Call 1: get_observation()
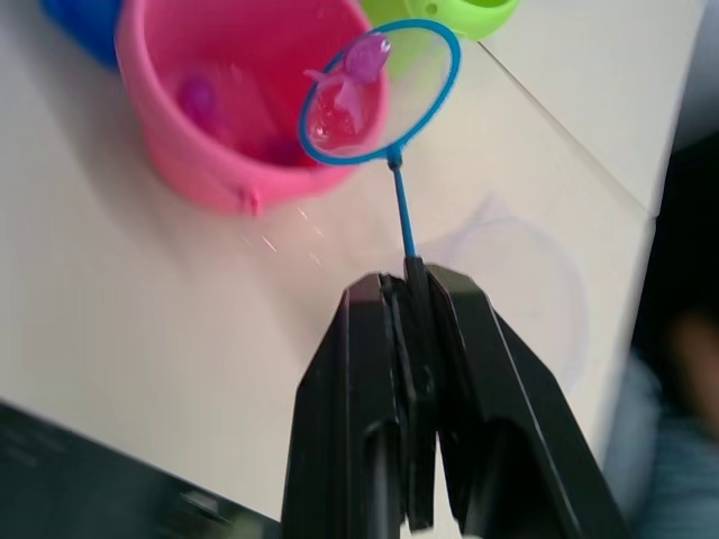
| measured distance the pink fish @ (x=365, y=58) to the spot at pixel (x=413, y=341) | 14.6 centimeters. |
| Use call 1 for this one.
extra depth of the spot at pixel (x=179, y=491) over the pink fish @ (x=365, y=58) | 4.7 centimeters. |
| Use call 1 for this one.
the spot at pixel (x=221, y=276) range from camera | 24.2 centimeters. |
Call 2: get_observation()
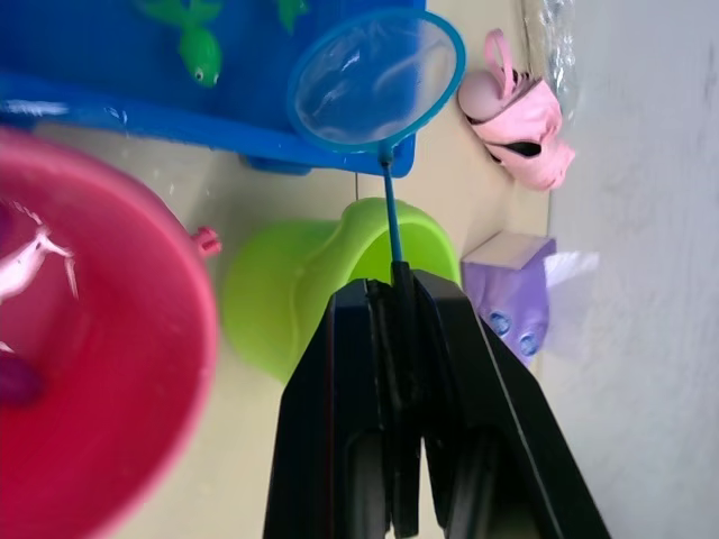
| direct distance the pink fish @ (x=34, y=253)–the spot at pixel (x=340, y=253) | 11.5 centimeters. |
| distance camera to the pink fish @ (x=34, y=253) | 16.2 centimeters. |
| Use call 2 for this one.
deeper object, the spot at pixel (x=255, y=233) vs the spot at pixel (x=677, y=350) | The spot at pixel (x=677, y=350). |
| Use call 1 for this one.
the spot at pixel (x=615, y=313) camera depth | 41.5 centimeters. |
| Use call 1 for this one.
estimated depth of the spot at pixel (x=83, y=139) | 22.2 centimeters. |
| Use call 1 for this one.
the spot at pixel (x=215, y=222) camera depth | 24.5 centimeters. |
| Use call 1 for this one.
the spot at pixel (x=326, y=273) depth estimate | 27.0 centimeters. |
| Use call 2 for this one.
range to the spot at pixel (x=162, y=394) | 14.9 centimeters. |
